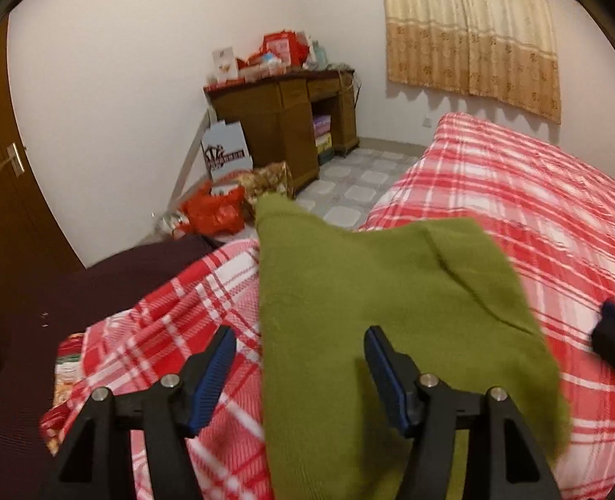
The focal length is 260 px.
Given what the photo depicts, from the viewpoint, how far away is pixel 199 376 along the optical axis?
75mm

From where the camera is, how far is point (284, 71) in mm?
1174

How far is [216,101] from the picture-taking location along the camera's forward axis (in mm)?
1390

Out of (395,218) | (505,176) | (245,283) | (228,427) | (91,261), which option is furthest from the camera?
(91,261)

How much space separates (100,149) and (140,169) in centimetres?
28.6

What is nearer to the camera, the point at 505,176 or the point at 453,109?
the point at 505,176

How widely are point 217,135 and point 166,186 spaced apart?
0.45 m

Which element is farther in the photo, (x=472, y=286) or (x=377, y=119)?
(x=377, y=119)

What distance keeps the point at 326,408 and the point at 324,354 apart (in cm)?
3.1

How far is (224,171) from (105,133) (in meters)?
0.83

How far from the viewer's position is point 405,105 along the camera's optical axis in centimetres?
184.4

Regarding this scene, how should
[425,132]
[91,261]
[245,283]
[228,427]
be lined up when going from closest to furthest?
[228,427] < [245,283] < [91,261] < [425,132]

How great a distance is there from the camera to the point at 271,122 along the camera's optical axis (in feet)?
4.39

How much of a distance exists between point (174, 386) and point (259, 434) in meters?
0.10

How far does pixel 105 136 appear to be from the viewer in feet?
2.93

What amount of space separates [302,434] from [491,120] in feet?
7.80

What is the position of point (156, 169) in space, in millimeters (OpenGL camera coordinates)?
(-868, 481, -1249)

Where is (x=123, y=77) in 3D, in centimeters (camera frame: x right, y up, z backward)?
(-93.9, 92.0, -83.5)

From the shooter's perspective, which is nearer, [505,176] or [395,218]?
[395,218]

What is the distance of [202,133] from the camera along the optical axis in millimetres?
1446

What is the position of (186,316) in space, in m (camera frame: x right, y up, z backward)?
(-0.107, -0.058, -0.203)

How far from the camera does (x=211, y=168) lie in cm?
154.5

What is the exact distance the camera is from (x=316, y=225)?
230mm
